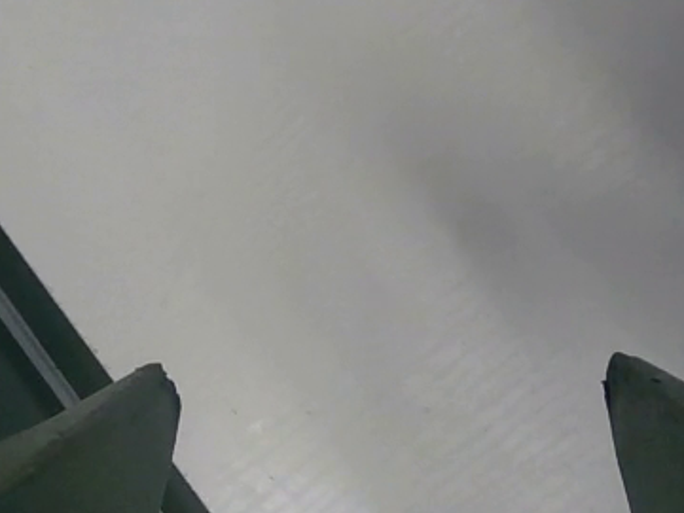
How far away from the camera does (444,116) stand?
8.97 inches

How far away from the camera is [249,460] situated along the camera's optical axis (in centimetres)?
27.5

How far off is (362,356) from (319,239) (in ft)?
0.139

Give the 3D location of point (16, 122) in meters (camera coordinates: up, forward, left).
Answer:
(0.052, 0.297, 0.125)

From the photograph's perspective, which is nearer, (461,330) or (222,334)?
(461,330)

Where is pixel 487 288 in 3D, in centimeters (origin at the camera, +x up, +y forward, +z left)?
(-1.0, 22.9, -4.6)

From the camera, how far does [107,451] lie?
11.5 centimetres

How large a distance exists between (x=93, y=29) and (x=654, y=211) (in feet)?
0.668

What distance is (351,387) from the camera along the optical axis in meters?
0.253

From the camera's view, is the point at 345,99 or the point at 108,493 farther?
the point at 345,99

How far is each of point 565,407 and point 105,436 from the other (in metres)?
0.154

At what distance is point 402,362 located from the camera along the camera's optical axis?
0.244 m

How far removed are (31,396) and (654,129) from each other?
260 mm

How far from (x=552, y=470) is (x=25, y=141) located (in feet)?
0.756

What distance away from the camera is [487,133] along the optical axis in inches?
8.79

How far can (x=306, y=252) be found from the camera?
254 millimetres

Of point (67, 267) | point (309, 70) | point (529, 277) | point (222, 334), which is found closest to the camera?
point (529, 277)

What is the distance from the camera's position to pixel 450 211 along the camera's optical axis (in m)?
0.231

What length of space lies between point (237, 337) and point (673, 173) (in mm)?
156

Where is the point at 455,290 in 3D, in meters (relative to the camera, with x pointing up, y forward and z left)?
(-0.011, 0.233, -0.036)

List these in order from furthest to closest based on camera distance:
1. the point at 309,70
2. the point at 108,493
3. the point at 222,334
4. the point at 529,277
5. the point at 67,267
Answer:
the point at 67,267 > the point at 222,334 > the point at 309,70 > the point at 529,277 > the point at 108,493

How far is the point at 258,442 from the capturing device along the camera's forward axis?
0.272m
